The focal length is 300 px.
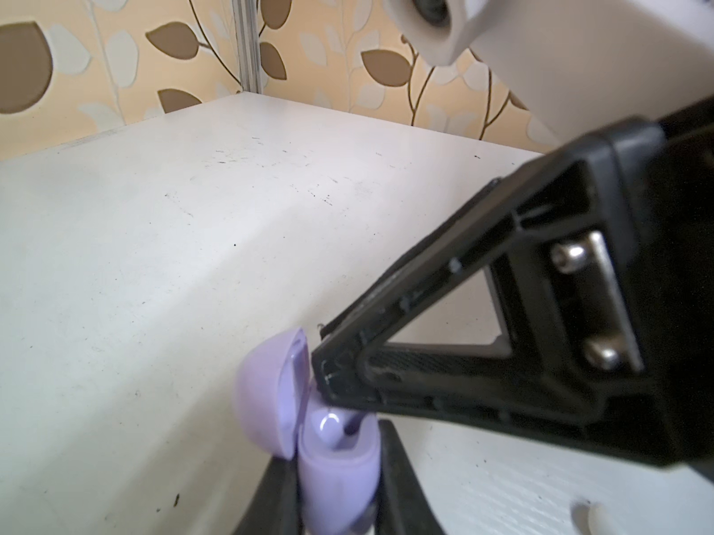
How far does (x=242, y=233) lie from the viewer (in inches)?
10.80

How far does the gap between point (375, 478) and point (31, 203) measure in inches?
15.68

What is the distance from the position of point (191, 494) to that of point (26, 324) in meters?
0.160

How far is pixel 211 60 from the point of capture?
23.56 inches

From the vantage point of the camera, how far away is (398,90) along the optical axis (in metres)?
0.619

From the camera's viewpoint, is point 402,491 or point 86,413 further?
point 86,413

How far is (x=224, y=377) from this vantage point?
6.78 inches

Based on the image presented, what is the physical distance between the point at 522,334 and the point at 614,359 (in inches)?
0.81

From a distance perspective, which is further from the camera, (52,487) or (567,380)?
(52,487)

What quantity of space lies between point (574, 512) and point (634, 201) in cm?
15.5

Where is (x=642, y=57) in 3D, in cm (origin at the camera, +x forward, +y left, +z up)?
(7.2, -6.5, 4.5)

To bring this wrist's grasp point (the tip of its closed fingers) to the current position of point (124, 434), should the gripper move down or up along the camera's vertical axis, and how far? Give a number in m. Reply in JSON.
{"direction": "down", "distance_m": 0.028}

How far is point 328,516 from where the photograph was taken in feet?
0.235

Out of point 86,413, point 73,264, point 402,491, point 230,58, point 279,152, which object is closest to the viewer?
point 402,491

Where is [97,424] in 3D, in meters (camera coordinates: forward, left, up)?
(0.145, 0.133, -0.075)

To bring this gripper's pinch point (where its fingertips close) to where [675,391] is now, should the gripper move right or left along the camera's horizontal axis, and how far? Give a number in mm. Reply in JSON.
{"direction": "right", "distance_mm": 69}

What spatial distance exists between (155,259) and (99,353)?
0.279 feet

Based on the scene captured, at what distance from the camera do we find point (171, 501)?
0.128 metres

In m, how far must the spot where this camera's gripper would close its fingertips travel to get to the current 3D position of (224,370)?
0.109

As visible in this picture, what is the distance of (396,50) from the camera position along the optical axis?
1.923ft

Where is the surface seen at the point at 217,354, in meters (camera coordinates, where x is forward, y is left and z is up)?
(0.182, 0.087, -0.051)

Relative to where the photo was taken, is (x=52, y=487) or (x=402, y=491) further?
(x=52, y=487)

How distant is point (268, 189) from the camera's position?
34.3 centimetres

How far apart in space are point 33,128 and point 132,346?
41.3 cm

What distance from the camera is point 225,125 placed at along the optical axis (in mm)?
491

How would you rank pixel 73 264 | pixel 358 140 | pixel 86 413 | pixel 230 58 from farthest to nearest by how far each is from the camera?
1. pixel 230 58
2. pixel 358 140
3. pixel 73 264
4. pixel 86 413

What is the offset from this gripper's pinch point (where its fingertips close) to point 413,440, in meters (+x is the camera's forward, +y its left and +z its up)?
(0.065, -0.035, -0.036)
